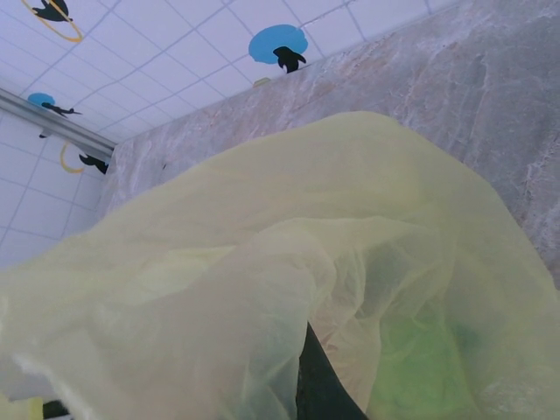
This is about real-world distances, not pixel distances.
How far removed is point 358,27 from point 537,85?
0.218 meters

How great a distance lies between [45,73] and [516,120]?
0.714m

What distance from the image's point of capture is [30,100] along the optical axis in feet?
2.282

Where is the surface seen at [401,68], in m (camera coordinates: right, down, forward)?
(0.121, -0.146, 0.350)

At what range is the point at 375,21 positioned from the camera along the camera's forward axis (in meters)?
0.395

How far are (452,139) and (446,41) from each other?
0.359 ft

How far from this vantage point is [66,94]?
0.654 metres

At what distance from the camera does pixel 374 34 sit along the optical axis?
0.406 meters

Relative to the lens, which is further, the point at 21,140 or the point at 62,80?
the point at 21,140

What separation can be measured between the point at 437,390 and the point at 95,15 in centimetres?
56.4

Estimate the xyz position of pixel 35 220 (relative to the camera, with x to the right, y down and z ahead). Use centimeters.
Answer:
(-52.6, 2.0, 71.9)

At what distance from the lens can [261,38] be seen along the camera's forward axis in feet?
1.475

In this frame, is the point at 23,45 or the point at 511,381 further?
the point at 23,45

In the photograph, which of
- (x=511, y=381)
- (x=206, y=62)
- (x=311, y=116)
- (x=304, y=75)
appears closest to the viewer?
(x=511, y=381)

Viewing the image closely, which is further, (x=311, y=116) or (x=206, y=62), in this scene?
(x=206, y=62)

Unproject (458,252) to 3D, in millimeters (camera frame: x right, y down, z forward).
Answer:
(115, 27, 223)

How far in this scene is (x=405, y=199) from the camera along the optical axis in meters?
0.226

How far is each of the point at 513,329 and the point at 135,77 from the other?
61.2cm

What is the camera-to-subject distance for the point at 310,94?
425mm

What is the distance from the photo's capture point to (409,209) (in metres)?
0.222

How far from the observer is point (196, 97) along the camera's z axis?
60.2 cm

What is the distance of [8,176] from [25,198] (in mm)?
52

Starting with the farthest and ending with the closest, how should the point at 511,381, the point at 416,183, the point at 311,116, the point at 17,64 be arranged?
the point at 17,64
the point at 311,116
the point at 416,183
the point at 511,381
